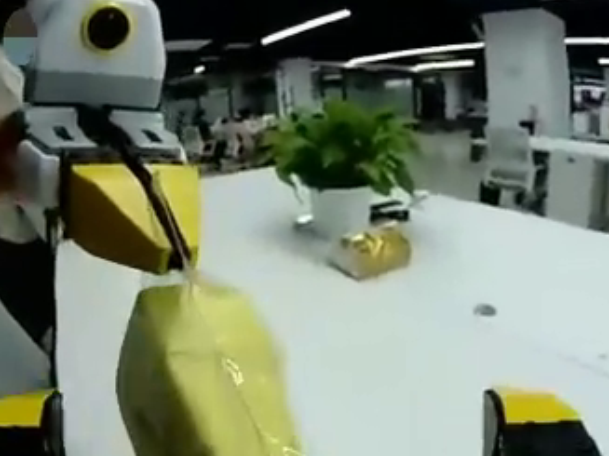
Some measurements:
If this photo were flipped vertically, which side of the potted plant would the yellow silicone block @ (203,406) appear on, right or left?
A) left
B) right
Answer:
A
If I'm facing the camera, should I look to my left or right of the yellow silicone block @ (203,406) to find the gold packet @ (369,254)?
A) right
B) left
Answer:
B
If you convert top-origin pixel y to y-up coordinates using y' = height - y, which has the smaller y', the gold packet @ (369,254) or the potted plant?
A) the potted plant
B) the gold packet
Answer:
B
Which is safer from a crop that removes the bottom part of the photo, the potted plant or the gold packet @ (369,254)?
A) the potted plant
B) the gold packet
Answer:
A
